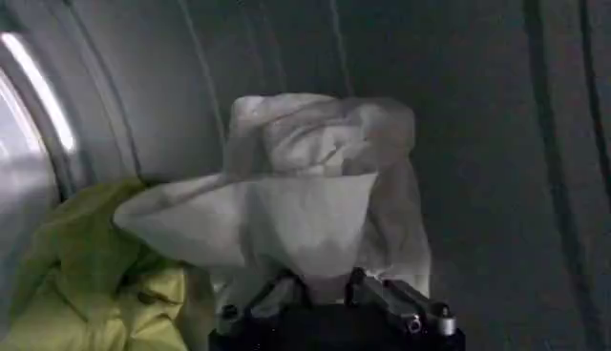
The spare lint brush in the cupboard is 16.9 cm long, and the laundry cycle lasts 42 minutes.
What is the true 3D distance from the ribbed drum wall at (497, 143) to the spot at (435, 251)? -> The estimated distance from the spot at (435, 251) to the ribbed drum wall at (497, 143) is 3.0 inches.
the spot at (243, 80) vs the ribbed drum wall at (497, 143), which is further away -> Between the spot at (243, 80) and the ribbed drum wall at (497, 143), the object deeper in the scene is the spot at (243, 80).
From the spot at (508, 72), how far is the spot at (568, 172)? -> Going straight from the spot at (508, 72) to the spot at (568, 172) covers 2.6 inches.
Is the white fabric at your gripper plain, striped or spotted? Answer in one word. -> Plain
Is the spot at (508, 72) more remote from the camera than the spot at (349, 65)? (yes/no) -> no
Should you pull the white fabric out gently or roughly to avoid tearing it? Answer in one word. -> Gently
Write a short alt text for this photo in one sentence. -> A gripper reaches toward crumpled white fabric beside a yellow-green cloth inside a grey drum.
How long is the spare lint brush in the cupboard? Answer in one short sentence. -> The spare lint brush is 16.9 cm long.
